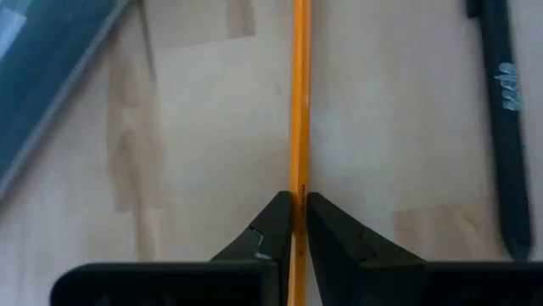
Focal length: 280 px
How far is it from the fingertips to the orange pencil near [299, 101]?
1.6 inches
